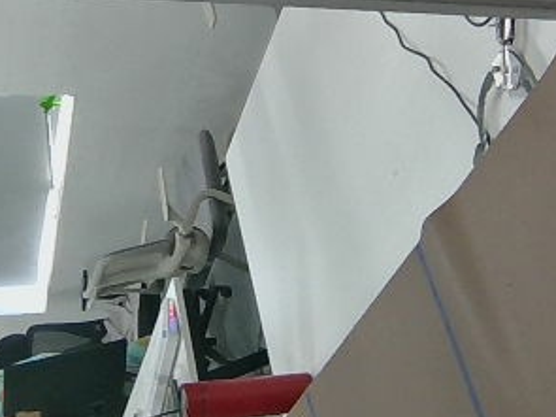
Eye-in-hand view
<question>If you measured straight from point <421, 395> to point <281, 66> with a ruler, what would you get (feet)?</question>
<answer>2.6</answer>
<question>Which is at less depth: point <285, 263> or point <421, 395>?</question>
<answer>point <421, 395></answer>
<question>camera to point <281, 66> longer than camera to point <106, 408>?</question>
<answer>no</answer>
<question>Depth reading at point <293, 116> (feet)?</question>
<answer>5.1</answer>
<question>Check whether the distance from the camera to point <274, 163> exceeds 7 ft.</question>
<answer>no</answer>
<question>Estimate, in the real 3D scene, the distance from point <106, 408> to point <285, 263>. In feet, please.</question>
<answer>3.2</answer>
